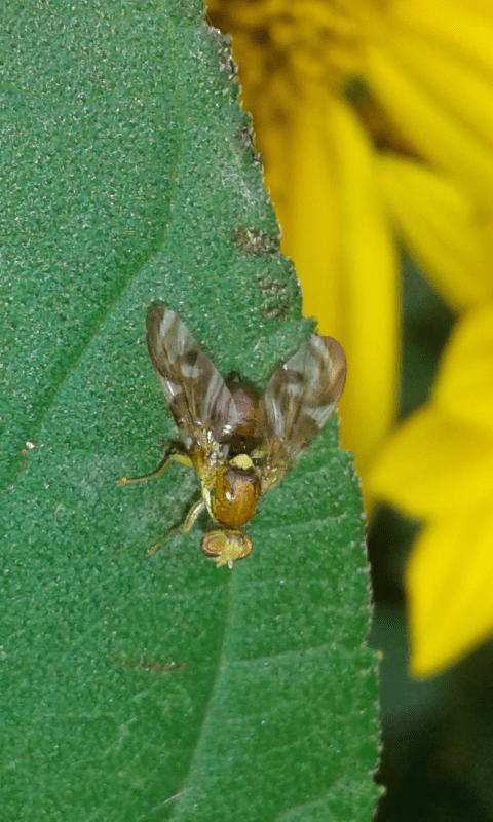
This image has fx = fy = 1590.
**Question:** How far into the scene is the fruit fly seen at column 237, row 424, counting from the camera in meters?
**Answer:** 0.053

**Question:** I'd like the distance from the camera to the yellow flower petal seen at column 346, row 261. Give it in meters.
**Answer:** 0.069

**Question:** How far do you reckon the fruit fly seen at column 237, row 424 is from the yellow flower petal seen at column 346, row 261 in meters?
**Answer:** 0.018

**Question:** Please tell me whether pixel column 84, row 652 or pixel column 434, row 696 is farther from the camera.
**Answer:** pixel column 434, row 696

